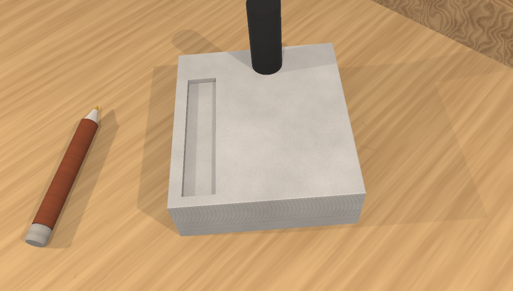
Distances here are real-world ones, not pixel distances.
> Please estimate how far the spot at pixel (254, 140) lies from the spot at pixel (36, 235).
0.162m
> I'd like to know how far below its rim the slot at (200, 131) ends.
0.004m
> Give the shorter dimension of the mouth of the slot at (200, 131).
0.022m
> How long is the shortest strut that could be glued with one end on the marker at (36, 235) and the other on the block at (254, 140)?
0.072m
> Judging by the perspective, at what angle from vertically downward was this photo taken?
36°
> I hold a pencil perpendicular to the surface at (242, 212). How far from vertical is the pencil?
90°
